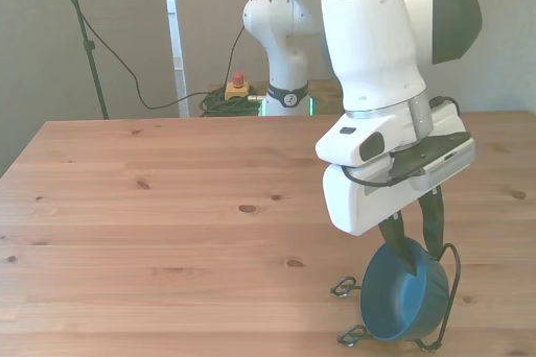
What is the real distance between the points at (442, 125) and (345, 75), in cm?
14.0
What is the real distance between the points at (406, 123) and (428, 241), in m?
0.19
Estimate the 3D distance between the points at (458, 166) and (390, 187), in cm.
10.7
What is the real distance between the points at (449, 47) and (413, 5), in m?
0.06
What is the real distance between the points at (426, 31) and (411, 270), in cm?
27.9
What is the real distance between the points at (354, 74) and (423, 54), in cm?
11.7
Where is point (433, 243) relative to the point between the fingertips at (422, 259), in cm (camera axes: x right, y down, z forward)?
1.6, -1.8, 0.6
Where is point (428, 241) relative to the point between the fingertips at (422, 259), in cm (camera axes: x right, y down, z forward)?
1.3, -2.0, 1.1
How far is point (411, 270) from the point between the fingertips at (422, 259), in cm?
3.3
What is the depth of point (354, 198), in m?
0.43
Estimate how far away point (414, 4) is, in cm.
46.7
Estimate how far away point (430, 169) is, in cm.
47.6
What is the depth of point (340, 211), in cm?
44.2
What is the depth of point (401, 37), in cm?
40.4
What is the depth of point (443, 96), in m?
0.49
